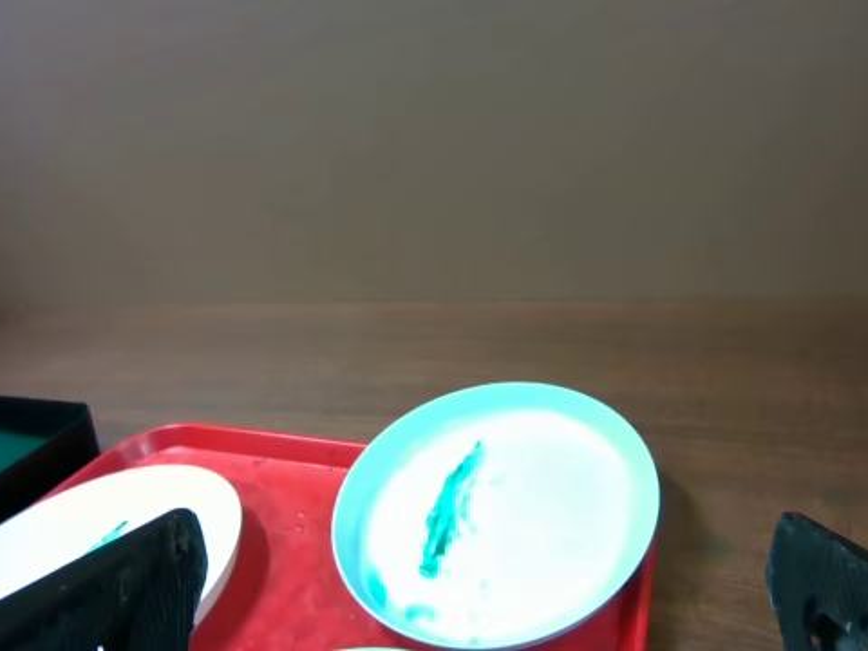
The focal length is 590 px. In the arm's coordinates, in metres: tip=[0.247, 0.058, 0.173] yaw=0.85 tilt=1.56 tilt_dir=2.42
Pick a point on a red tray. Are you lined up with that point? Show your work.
Red tray: at (288, 608)
Spot straight below the gripper: below the picture
Gap right in the picture ~ -0.130 m
Gap up in the picture ~ 0.145 m
Picture right, in the arm's axes = (cos(yaw), sin(yaw)) = (cos(0.85), sin(0.85)) = (0.660, 0.751)
Picture up, in the arm's axes = (-sin(yaw), cos(yaw)) = (-0.751, 0.660)
Move = gap right * picture right + gap up * picture up = -0.130 * (0.660, 0.751) + 0.145 * (-0.751, 0.660) = (-0.195, -0.002) m
Target = tip + move = (0.247, 0.058) + (-0.195, -0.002) = (0.052, 0.056) m
Distance to move = sqrt((-0.195)**2 + (-0.002)**2) = 0.195 m
Lined up (within 0.02 m)? 0.195 >= 0.02, so no
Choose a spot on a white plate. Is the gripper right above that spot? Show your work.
White plate: at (514, 458)
Spot straight below the gripper: below the picture
Gap right in the picture ~ -0.004 m
Gap up in the picture ~ 0.230 m
Picture right, in the arm's axes = (cos(yaw), sin(yaw)) = (cos(0.85), sin(0.85)) = (0.660, 0.751)
Picture up, in the arm's axes = (-sin(yaw), cos(yaw)) = (-0.751, 0.660)
Move = gap right * picture right + gap up * picture up = -0.004 * (0.660, 0.751) + 0.230 * (-0.751, 0.660) = (-0.175, 0.149) m
Target = tip + move = (0.247, 0.058) + (-0.175, 0.149) = (0.072, 0.207) m
Distance to move = sqrt((-0.175)**2 + 0.149**2) = 0.230 m
Lined up (within 0.02 m)? 0.230 >= 0.02, so no
